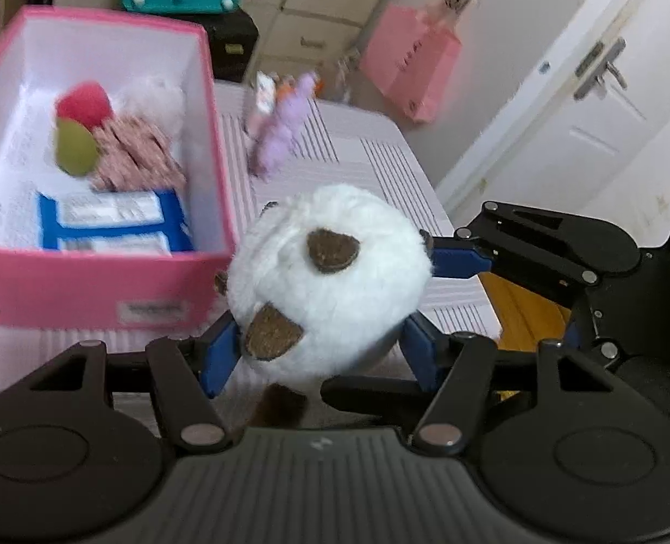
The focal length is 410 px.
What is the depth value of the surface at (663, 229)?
128.8 centimeters
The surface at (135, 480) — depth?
4.8 centimeters
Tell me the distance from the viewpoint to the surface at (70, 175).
30.8 centimeters
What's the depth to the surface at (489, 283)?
162.3 centimeters
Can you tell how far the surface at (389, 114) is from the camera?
122.1 centimeters
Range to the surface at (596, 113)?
98.0 centimeters
